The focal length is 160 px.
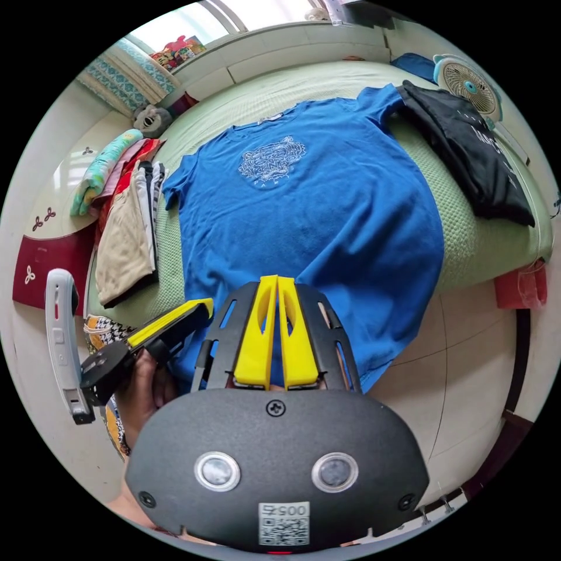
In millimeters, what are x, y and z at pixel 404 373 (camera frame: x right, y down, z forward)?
(469, 343, 467)

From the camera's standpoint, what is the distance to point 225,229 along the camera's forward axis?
0.235 m

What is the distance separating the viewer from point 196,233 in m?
0.259

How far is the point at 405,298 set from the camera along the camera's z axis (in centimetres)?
17.1

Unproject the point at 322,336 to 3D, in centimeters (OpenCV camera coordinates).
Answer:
(2.0, 2.5, 7.5)

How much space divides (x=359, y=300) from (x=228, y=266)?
17.8cm

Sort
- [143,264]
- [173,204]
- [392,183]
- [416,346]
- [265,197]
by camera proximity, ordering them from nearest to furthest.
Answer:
[392,183], [265,197], [143,264], [173,204], [416,346]

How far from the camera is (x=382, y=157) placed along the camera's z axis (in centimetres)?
16.7

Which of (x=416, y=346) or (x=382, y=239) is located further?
(x=416, y=346)

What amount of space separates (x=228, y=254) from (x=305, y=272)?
117 millimetres

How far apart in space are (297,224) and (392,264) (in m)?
0.125

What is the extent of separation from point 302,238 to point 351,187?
97mm

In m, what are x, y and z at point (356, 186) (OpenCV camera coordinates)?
(0.096, -0.127, 0.177)

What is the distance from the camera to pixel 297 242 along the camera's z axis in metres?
0.195

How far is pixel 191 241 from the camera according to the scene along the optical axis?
26.1cm

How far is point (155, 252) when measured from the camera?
0.291m

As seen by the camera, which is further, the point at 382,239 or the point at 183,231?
the point at 183,231

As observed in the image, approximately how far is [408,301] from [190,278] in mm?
326

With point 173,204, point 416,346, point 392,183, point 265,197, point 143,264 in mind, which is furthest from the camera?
point 416,346

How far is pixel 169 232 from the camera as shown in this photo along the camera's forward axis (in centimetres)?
29.6

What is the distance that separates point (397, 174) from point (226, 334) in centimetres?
26.0

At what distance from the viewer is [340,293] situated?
7.07 inches
